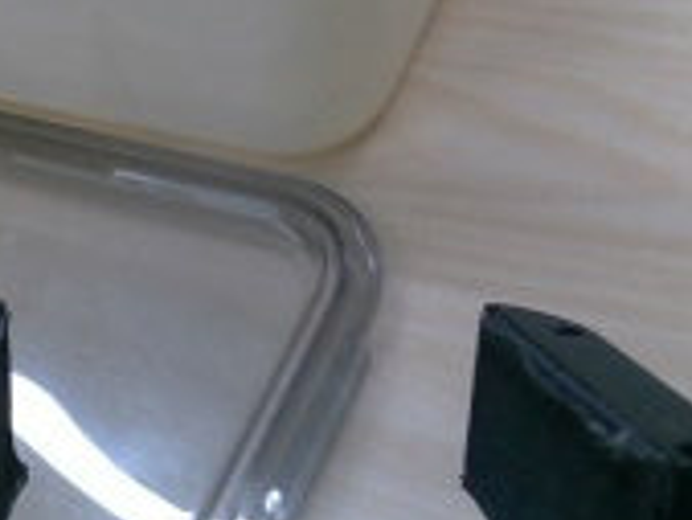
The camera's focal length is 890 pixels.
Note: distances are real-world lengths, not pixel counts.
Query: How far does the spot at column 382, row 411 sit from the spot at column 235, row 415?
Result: 3.0 centimeters
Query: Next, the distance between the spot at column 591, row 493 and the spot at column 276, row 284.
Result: 12.6 centimeters
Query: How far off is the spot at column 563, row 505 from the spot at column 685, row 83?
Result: 16.2 centimeters
